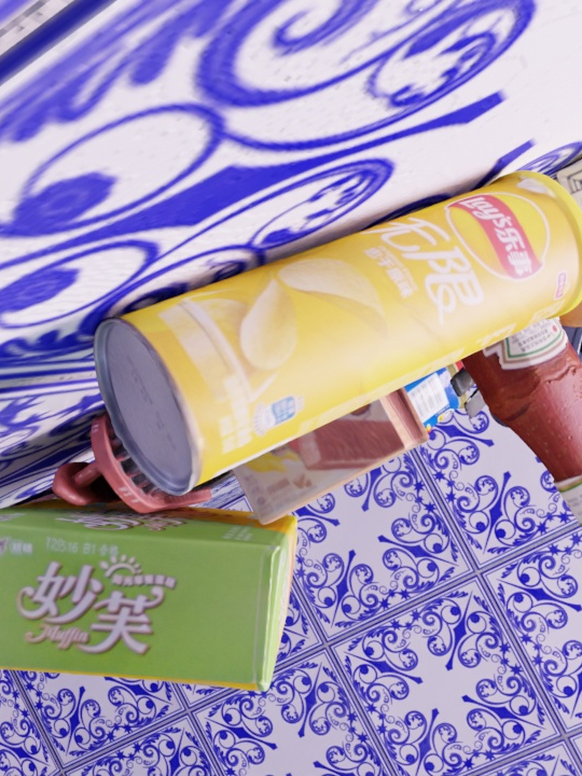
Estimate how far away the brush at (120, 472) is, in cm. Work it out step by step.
Edges: (95, 418), (210, 499)
Real span across the view ~ 8.0 cm
Span in pixels = sqrt((210 - 95)**2 + (499 - 418)**2) = 141 px
Focal length ~ 990 px
Distance = focal length * real span / span in pixels = 990 * 8.0 / 141 = 56.2 cm
